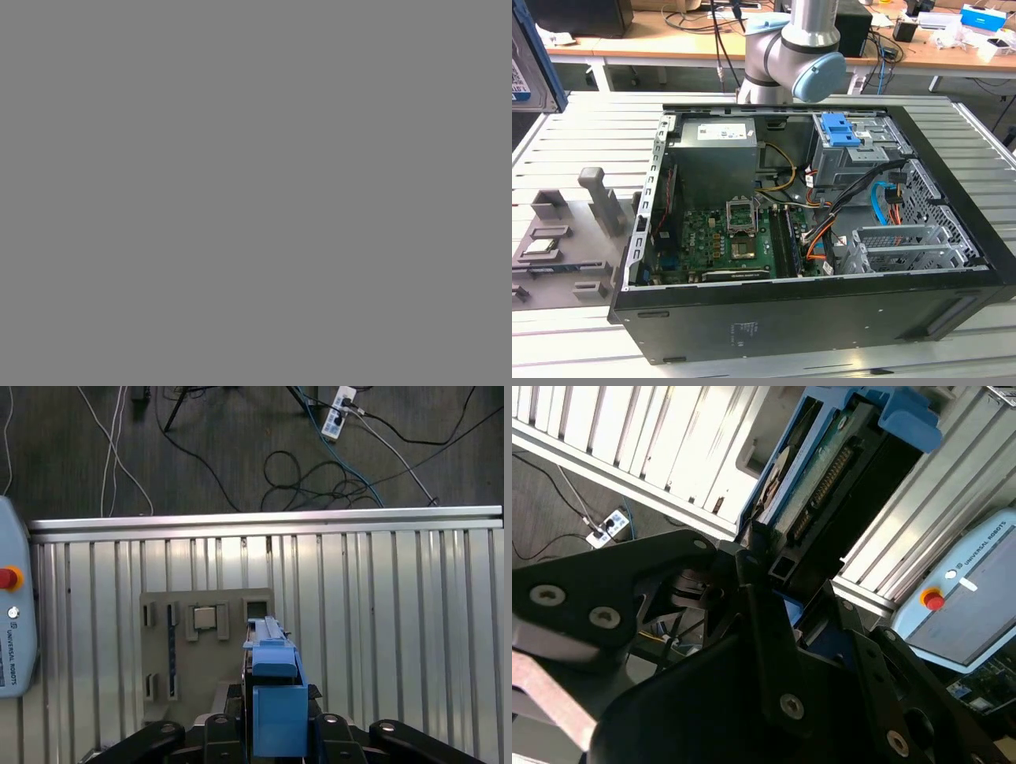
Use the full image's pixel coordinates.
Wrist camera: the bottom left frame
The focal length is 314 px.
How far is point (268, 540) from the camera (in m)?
0.501
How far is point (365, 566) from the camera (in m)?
0.499
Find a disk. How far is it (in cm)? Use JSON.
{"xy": [269, 641], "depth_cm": 14.3}
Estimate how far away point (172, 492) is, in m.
1.343
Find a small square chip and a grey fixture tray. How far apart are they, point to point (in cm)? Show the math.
Small square chip: pixel (206, 616), depth ≈ 47.4 cm
Grey fixture tray: pixel (182, 657), depth ≈ 48.0 cm
Difference in the image plane ≈ 7.4 cm
Depth difference = 48.0 - 47.4 = 0.6 cm
Distance = √(difference in the image plane² + depth difference²) = √(7.4² + 0.6²) = 7.4 cm
